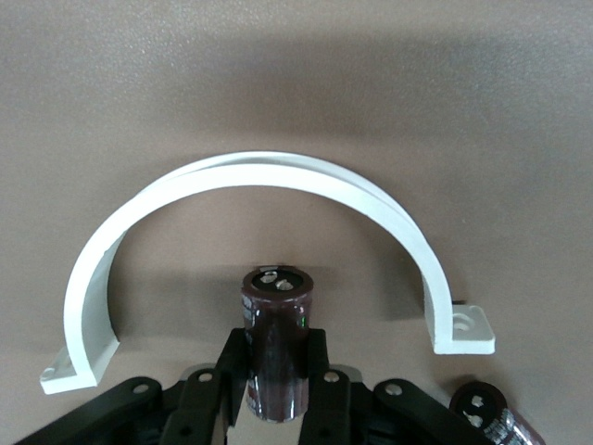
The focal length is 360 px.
How long is the capacitor seen at (276,291) from one end to the other?
1: 6.7 centimetres
2: 4.3 centimetres
Answer: 1
gripper aperture needed for the capacitor seen at (276,291)? [cm]
Answer: 2.4 centimetres.
